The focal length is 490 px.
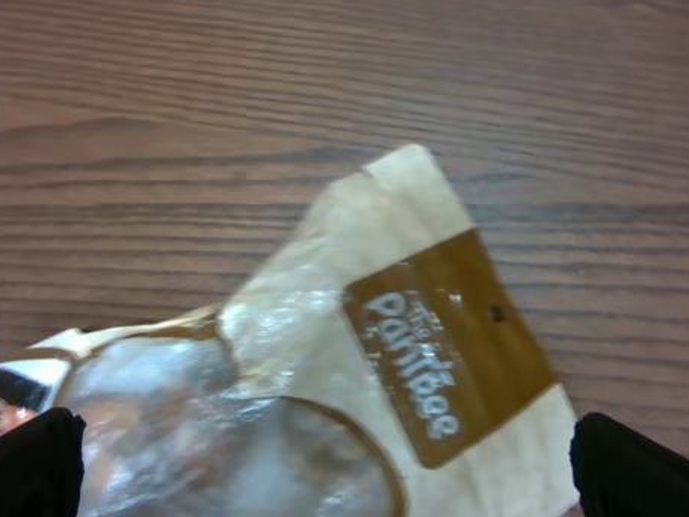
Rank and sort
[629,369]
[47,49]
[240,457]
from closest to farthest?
[240,457], [629,369], [47,49]

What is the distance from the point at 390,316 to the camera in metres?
0.177

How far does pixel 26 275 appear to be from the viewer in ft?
0.724

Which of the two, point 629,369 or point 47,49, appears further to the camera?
point 47,49

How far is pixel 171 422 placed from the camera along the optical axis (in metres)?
0.190

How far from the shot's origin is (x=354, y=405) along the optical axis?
17.0cm

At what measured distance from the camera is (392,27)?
0.717 ft

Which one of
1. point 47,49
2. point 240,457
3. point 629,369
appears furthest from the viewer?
point 47,49

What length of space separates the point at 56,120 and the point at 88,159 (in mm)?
25

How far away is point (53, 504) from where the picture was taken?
85 millimetres

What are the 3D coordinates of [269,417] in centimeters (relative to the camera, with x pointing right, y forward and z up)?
(-2.7, 17.8, -5.8)

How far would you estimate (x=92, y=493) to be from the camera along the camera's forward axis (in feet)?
0.626

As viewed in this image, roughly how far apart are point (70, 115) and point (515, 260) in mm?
212

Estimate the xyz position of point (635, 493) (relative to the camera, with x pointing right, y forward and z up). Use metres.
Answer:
(0.045, 0.076, -0.037)

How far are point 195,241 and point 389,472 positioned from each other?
125mm

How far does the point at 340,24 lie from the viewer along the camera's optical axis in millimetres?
220

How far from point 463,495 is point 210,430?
0.310 feet

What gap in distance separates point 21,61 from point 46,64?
1.2 cm

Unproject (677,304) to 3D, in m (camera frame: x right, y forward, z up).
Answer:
(0.138, 0.203, -0.019)

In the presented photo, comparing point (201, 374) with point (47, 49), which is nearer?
point (201, 374)

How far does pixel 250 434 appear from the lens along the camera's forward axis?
180 mm

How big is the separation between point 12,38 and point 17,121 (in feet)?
0.134
